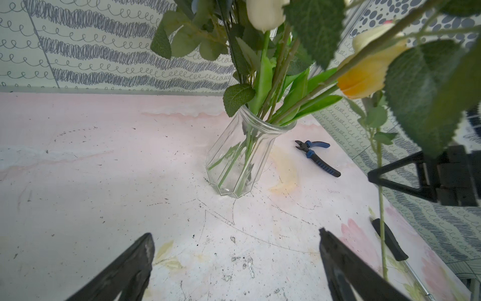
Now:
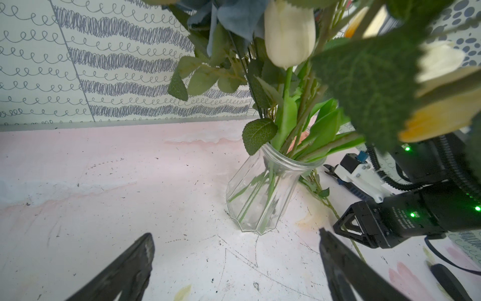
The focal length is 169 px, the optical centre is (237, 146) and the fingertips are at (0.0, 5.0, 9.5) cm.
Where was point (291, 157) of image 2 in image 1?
[267, 122]
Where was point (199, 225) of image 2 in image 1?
[179, 191]
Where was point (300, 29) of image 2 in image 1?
out of view
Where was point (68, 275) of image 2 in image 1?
[46, 235]
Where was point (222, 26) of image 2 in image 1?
out of view
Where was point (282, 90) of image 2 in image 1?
[260, 54]
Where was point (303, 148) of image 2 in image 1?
[277, 114]
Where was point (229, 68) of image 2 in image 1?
[211, 31]
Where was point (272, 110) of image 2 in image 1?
[250, 77]
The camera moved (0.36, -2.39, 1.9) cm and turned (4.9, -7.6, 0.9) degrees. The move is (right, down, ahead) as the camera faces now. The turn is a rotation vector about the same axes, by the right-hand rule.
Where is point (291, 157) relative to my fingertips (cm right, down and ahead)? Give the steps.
Match in image 1: (267, 122)
Lens distortion: small, but non-square pixels can throw off triangulation
Depth ≈ 19.1 cm
Right of the camera = (x − centre x) × depth / focal length = (291 − 237) × 19.1 / 169 = 6.1 cm
Down from the camera = (y − centre y) × depth / focal length = (157 − 146) × 19.1 / 169 = 1.2 cm
From the fingertips = (right, down, depth) − fingertips = (6.1, 1.2, 19.1) − (0.0, 5.0, 9.5) = (6.1, -3.8, 9.6) cm
Between the fingers? no
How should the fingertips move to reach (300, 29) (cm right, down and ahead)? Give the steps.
Match in image 1: out of view, so can't triangulate
Depth ≈ 10.0 cm
Right of the camera ≈ 3.8 cm
Down from the camera ≈ -6.5 cm
From the fingertips = (right, down, depth) − fingertips = (3.8, -6.5, 10.0) − (0.0, 5.0, 9.5) = (3.8, -11.5, 0.5) cm
Between the fingers? no
